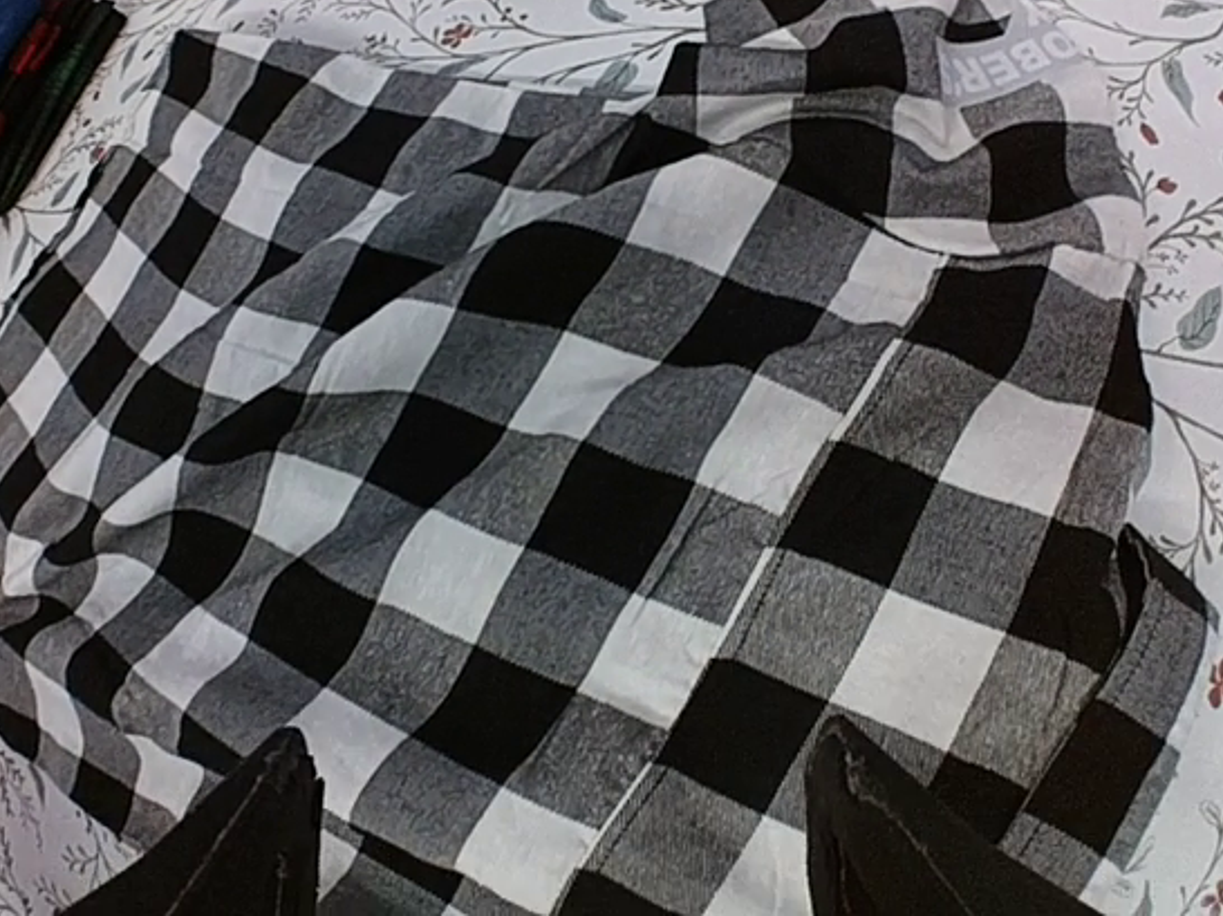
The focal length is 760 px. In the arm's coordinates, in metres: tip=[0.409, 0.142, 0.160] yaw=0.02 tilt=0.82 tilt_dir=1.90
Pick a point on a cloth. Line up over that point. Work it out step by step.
Cloth: at (549, 451)
Where the gripper would land: (704, 683)
Error right in the picture ~ -0.048 m
Error up in the picture ~ 0.079 m
Picture right, in the arm's axes = (cos(yaw), sin(yaw)) = (cos(0.02), sin(0.02)) = (1.000, 0.020)
Picture up, in the arm's axes = (-sin(yaw), cos(yaw)) = (-0.020, 1.000)
Move = error right * picture right + error up * picture up = -0.048 * (1.000, 0.020) + 0.079 * (-0.020, 1.000) = (-0.050, 0.078) m
Target = tip + move = (0.409, 0.142) + (-0.050, 0.078) = (0.359, 0.220) m
Length of the move = sqrt((-0.050)**2 + 0.078**2) = 0.093 m
Lined up before the move (within 0.02 m)? 0.093 >= 0.02, so no
